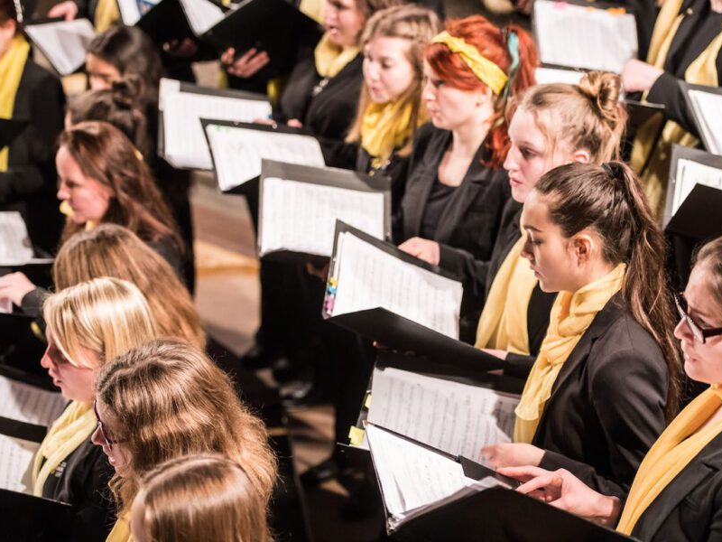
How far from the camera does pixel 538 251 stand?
4304 mm

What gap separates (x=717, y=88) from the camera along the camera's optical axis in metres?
5.48

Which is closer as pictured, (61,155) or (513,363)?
(513,363)

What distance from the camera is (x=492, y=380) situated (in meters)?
4.82

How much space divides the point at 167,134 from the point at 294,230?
1.52 meters

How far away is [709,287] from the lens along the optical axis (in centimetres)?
345

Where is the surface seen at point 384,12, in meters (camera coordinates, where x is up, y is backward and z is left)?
(0.90, -6.95, -0.08)

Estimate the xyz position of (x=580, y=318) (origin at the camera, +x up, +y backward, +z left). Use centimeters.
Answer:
(-10, -424, -47)

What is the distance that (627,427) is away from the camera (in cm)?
393

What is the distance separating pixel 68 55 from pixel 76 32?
191mm

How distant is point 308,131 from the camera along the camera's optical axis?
7.03m

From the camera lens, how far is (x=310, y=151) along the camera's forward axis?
6.86 meters

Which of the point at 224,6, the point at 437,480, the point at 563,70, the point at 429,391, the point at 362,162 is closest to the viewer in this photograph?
the point at 437,480

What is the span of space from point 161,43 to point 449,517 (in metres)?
6.03

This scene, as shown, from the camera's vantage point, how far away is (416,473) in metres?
3.70

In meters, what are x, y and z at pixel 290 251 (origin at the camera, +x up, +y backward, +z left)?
(0.05, -5.58, 0.20)

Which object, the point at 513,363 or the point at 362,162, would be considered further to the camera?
the point at 362,162

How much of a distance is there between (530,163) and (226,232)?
7.97m

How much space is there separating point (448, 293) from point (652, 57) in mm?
1547

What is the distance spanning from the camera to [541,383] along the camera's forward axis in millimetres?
4382

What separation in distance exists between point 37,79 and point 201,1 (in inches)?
30.1

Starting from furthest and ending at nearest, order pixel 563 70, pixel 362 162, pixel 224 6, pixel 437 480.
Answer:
pixel 224 6, pixel 362 162, pixel 563 70, pixel 437 480

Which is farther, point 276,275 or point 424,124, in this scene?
point 276,275
